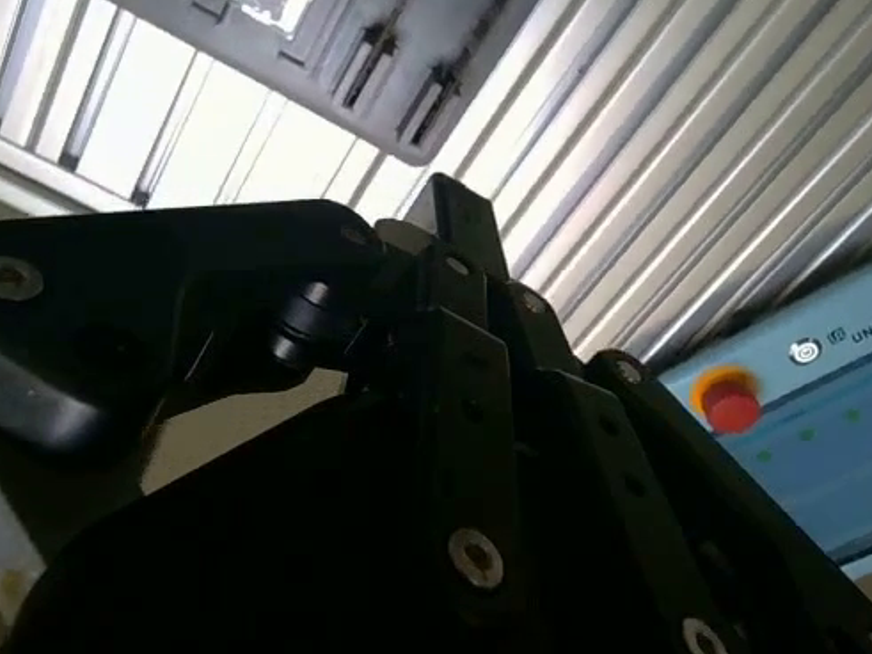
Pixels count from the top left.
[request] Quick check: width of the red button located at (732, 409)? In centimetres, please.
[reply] Approx. 3.0 centimetres.
